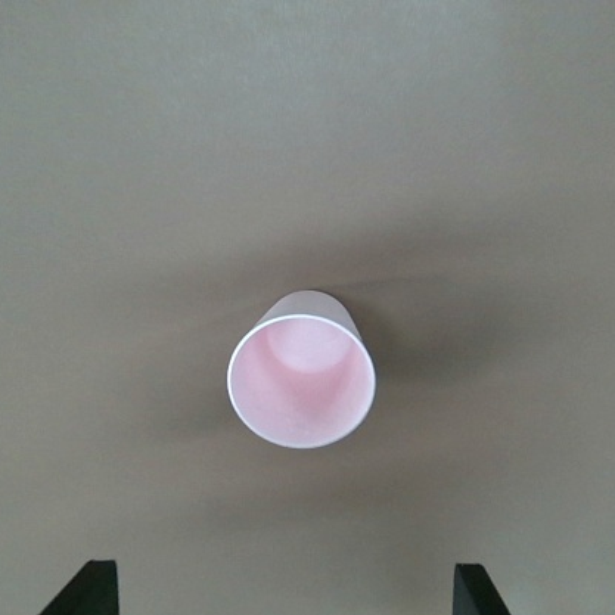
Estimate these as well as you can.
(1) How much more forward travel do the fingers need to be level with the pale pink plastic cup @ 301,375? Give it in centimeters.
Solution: 21.1 centimeters
